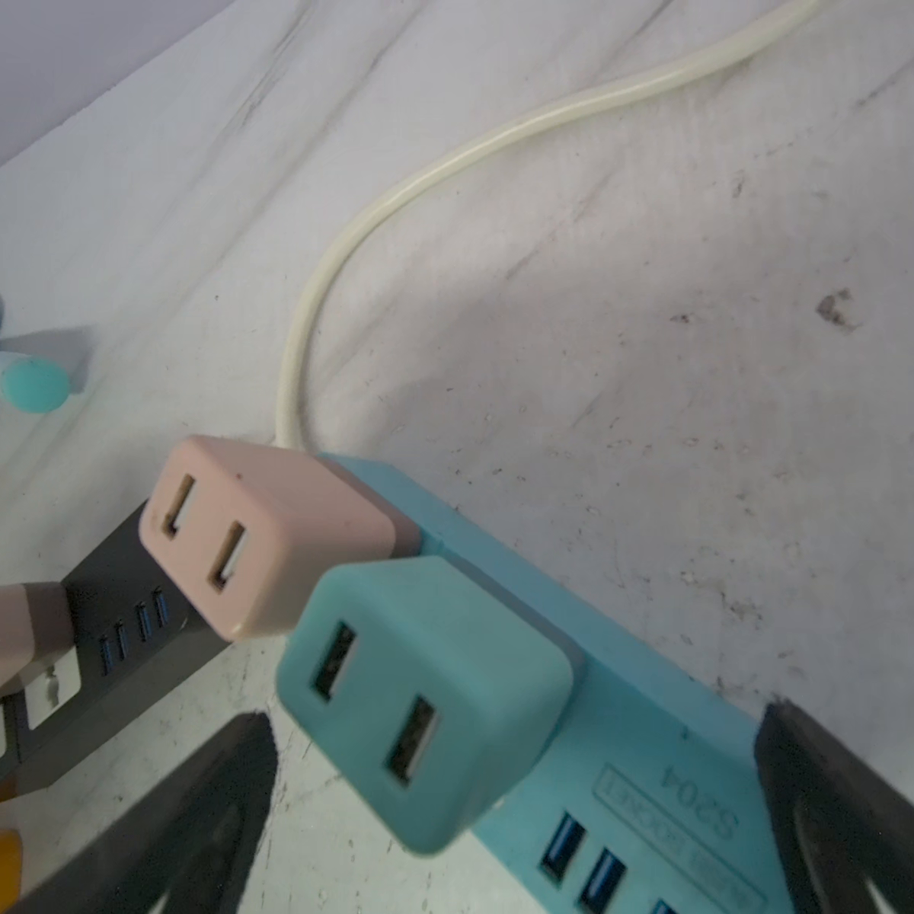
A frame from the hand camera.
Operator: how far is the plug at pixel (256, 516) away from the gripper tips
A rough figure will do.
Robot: 6 centimetres in a straight line.
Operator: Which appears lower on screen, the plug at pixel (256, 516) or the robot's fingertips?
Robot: In the image, the robot's fingertips appear lower than the plug at pixel (256, 516).
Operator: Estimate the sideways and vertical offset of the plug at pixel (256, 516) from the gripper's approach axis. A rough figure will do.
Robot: Go 5 centimetres to the left and 3 centimetres up.
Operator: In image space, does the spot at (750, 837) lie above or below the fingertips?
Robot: In the photo, the spot at (750, 837) is below the fingertips.
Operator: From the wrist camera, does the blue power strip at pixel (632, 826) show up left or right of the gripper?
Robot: Confirmed: right.
